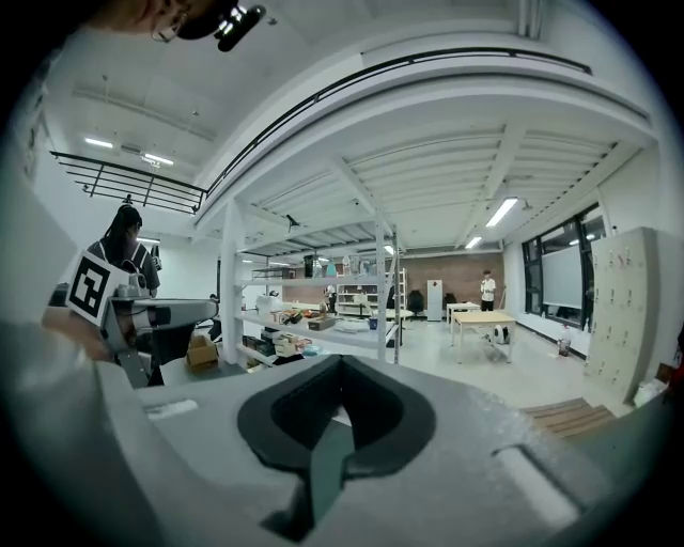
Question: Quick check: how far is point [323, 163] from point [292, 339]? Report lengths in m. Roughly is fine.
Answer: 2.3 m

Question: What distance separates point [255, 322] from the camera? Report lengths in m. Roughly is fine.
Answer: 1.6 m

Question: From this vantage point, how far off is point [352, 146]? Report lengths in m. Roughly is fine.
Answer: 1.5 m

Question: the depth at point [315, 217]? Report lengths in m. Roughly is fine.
Answer: 3.4 m

Question: With point [292, 339] as zero, what's the depth of point [445, 340]? Report lengths in m. Roughly is fine.
Answer: 1.5 m

